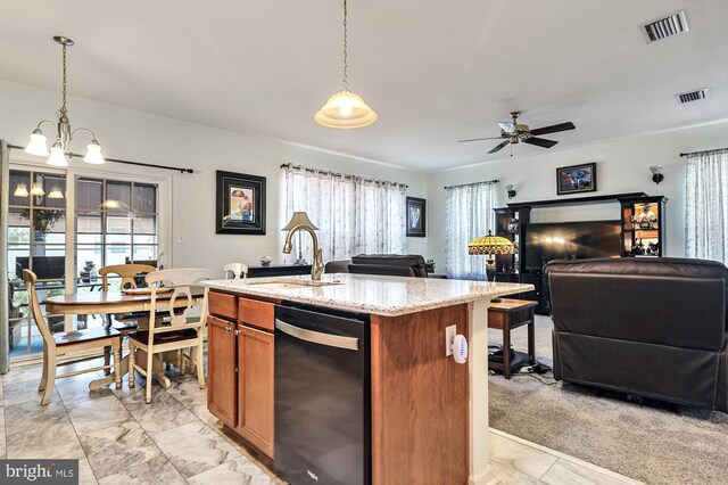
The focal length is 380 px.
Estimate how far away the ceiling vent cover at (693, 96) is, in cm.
402.3
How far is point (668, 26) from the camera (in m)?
2.734
